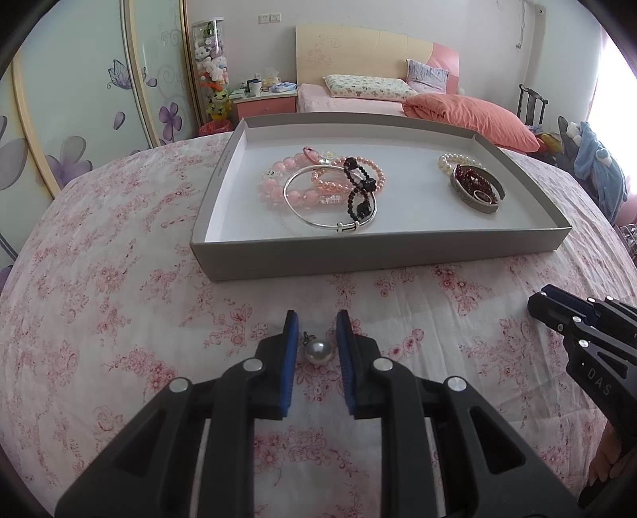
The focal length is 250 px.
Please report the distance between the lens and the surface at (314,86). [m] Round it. 1.53 metres
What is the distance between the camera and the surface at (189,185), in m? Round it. 0.21 metres
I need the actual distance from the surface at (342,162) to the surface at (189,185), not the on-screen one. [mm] 151 millimetres
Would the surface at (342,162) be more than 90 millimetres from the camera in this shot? Yes
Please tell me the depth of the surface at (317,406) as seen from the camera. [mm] 100 millimetres
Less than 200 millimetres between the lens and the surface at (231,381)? Yes
